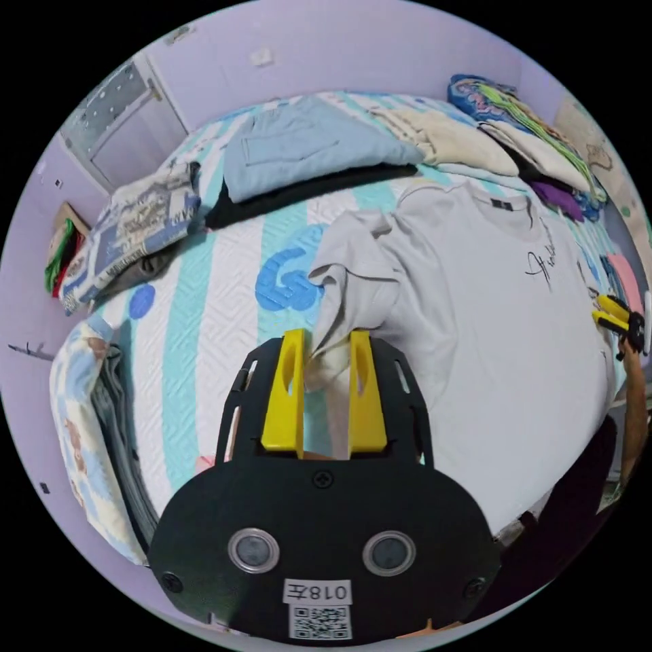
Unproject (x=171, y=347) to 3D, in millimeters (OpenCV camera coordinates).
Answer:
(-215, 22, 209)

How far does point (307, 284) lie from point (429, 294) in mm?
140

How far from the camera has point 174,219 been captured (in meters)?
0.208

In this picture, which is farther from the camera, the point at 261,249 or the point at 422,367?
the point at 261,249

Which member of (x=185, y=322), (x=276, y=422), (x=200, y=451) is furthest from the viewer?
(x=185, y=322)

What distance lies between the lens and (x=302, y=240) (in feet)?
0.789

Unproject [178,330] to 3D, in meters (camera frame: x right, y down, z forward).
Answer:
(-0.207, -0.001, 0.216)

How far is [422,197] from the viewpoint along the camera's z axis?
22.2 centimetres

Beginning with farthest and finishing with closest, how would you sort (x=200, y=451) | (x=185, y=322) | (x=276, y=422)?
(x=185, y=322), (x=200, y=451), (x=276, y=422)

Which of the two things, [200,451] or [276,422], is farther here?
[200,451]

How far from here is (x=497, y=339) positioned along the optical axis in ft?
0.600

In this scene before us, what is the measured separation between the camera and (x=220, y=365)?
0.651ft

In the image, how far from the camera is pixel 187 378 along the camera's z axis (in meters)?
0.196

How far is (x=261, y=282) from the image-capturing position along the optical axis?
226mm

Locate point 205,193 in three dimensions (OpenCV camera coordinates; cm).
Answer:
(-27.2, -30.5, 30.3)

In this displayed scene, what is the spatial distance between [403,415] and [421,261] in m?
0.198

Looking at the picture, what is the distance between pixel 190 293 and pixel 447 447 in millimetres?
382

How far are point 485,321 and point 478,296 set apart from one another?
3.4 cm

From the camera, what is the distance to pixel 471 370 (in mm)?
179

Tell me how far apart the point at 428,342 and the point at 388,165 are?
311mm

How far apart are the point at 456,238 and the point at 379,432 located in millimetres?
289

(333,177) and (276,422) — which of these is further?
(333,177)

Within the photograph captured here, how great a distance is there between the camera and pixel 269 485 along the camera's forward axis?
0.143 ft
